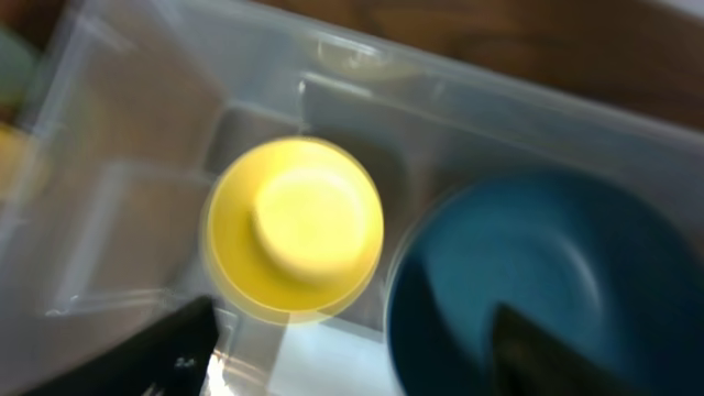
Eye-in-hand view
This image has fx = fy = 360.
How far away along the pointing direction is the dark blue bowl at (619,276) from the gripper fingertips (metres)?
0.094m.
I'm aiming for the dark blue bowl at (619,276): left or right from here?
Right.
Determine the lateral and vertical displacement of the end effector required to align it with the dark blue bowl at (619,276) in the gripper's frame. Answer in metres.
Right: 0.155m and down: 0.055m.
